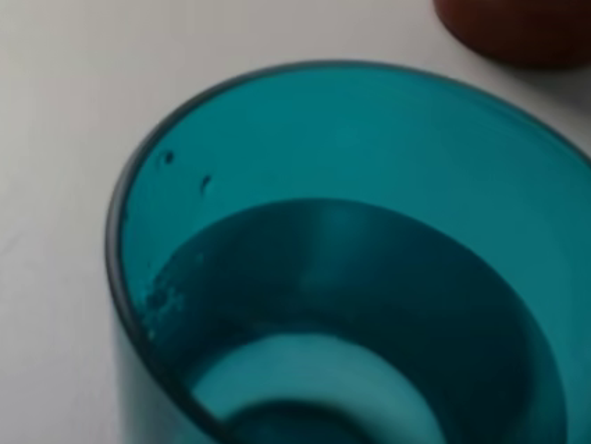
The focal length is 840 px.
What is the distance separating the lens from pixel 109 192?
0.782 ft

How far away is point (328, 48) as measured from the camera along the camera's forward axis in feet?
0.955

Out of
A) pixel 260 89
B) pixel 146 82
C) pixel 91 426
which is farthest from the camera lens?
pixel 146 82

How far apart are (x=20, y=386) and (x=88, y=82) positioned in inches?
4.16

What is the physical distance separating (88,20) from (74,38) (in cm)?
1.0

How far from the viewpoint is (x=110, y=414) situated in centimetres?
19.8

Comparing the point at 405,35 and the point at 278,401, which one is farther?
the point at 405,35

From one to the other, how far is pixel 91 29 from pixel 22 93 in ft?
0.120

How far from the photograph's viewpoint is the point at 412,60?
29.3 cm

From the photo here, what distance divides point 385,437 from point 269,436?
0.025 m

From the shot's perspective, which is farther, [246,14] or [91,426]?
[246,14]

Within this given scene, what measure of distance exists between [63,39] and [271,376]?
0.478 feet

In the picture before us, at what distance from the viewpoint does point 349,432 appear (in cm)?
18.8

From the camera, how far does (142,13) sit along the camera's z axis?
0.944 ft

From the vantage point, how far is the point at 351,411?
188mm

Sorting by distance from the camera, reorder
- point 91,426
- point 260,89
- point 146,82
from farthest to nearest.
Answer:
point 146,82 → point 91,426 → point 260,89

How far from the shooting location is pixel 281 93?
144 millimetres

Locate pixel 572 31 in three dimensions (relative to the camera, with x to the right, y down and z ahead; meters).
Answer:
(0.090, -0.062, 0.284)

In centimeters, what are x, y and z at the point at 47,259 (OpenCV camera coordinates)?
(-6.6, 1.0, 22.2)

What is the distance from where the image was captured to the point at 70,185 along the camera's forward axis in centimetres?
23.8

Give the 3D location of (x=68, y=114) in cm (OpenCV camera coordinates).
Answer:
(-6.9, -3.2, 25.4)

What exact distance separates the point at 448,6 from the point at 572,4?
0.140 feet

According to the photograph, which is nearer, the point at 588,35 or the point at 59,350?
the point at 59,350
